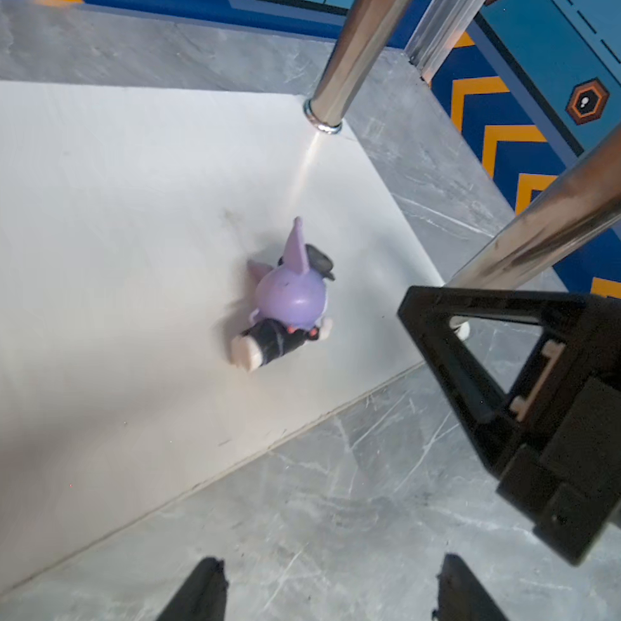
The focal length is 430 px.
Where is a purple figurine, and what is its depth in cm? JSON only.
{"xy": [290, 321], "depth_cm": 18.8}
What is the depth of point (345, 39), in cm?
26.6
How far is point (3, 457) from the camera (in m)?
0.14
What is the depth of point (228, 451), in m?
0.18
